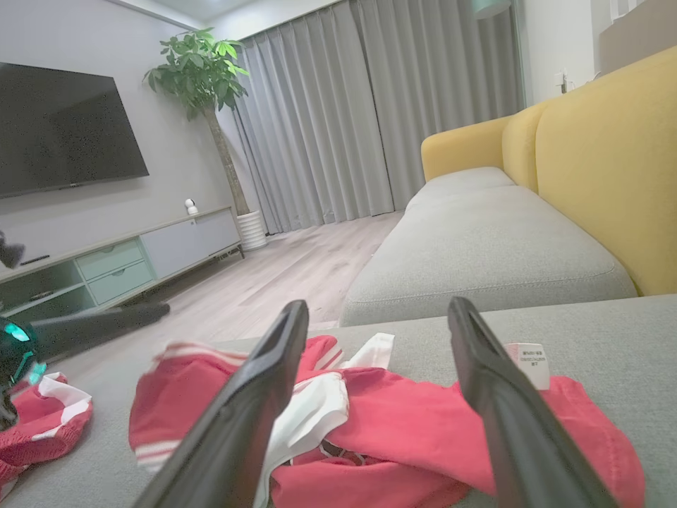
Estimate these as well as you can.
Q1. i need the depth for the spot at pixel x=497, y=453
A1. 6.6 centimeters

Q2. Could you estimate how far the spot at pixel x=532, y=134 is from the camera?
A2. 147.9 centimeters

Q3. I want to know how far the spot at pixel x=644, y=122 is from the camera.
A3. 52.5 centimeters

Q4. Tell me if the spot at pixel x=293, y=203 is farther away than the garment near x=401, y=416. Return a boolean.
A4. true

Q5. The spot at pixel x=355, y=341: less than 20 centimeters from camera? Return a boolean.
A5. false

